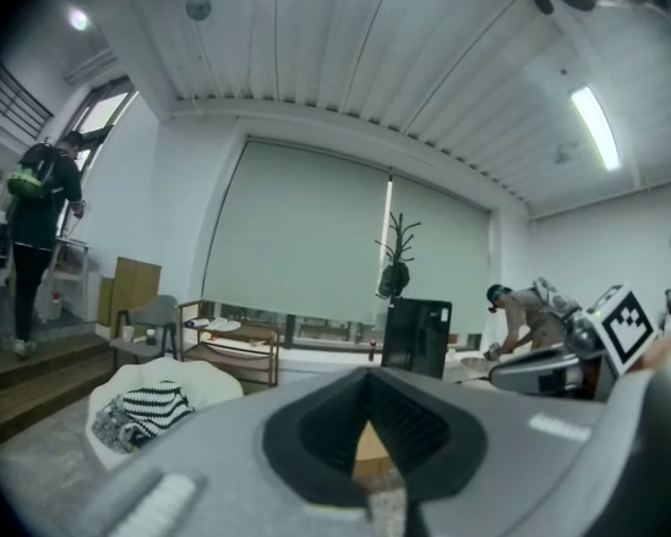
Measured from the camera, the closer of the spot at [505, 328] and the spot at [269, 113] is the spot at [269, 113].
Measured point to point, the spot at [522, 242] and the spot at [243, 143] are 393 cm apart.
The distance from the camera to the spot at [447, 268] comes out to 191 cm.
The depth of the spot at [243, 143] is 170 cm.
In this photo, of the spot at [522, 242] and the spot at [198, 352], the one closer to the camera is the spot at [198, 352].
Seen from the camera, the spot at [189, 241] lies at a depth of 140 cm.
The distance of the spot at [189, 241] from the spot at [269, 113] is about 141 cm.
Measured point to point, the spot at [505, 328] and the spot at [198, 352] are 327 cm apart.
